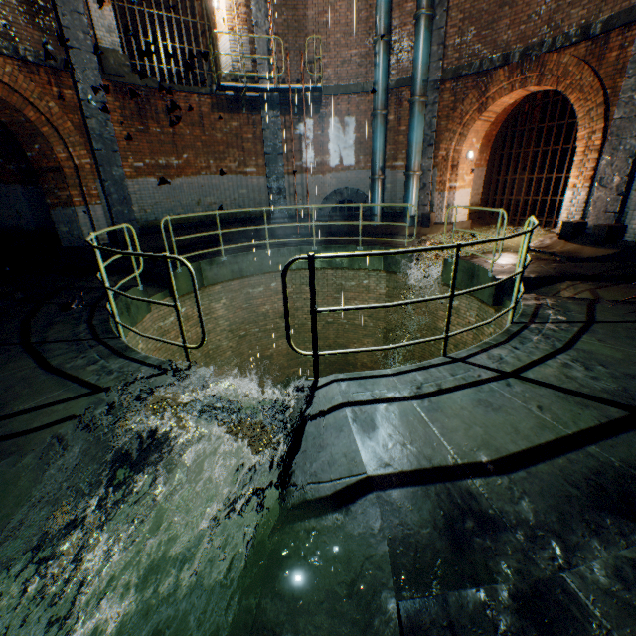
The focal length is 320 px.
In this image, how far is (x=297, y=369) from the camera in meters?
12.0

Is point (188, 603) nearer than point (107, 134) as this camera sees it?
Yes

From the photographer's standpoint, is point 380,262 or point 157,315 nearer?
point 157,315

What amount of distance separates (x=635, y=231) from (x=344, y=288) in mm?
7200

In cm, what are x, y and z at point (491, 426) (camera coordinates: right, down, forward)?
(136, 85, 249)

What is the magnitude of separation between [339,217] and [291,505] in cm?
1206

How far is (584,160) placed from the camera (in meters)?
7.77

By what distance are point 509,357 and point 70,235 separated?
441 inches

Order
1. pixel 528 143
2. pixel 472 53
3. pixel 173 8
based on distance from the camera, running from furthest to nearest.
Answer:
pixel 528 143 → pixel 472 53 → pixel 173 8

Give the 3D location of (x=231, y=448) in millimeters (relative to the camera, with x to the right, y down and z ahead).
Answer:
(-793, 1191, 2898)

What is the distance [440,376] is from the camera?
3.15m

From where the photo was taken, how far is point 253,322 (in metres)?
10.7

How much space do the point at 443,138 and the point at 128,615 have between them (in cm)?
1262

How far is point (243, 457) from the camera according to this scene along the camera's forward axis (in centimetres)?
276

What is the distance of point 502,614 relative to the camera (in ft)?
4.35

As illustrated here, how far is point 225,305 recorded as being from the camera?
977 centimetres

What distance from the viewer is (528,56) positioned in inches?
331

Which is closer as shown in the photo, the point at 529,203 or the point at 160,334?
the point at 160,334

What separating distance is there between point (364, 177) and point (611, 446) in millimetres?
11753

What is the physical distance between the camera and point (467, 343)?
828cm

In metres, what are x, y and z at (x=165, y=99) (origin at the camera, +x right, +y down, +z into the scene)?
(-4.81, -6.88, 10.02)

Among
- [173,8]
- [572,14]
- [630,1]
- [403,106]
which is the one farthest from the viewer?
[403,106]

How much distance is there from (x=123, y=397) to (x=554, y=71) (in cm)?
1158
